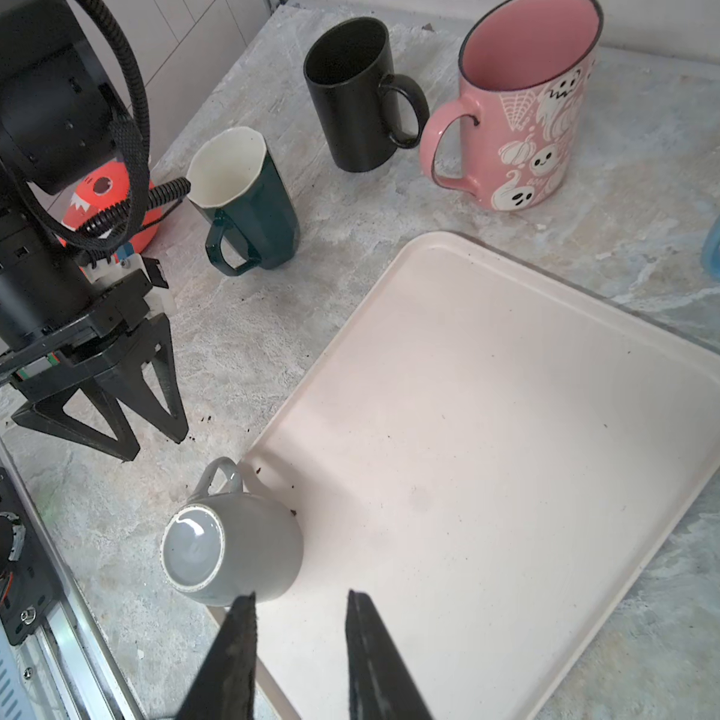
Should a stitched panorama frame go on the left or right edge to reveal more space on the side of the gripper opposite the black mug at 354,86?
A) left
B) right
=> A) left
If I drag the dark green mug at 238,196 straight toward the black mug at 354,86, which way does it move in the image, right or left?
A) left
B) right
=> B) right
Would packing the dark green mug at 238,196 away shrink the tally of items right of the gripper in the camera's view?
A) yes
B) no
=> B) no
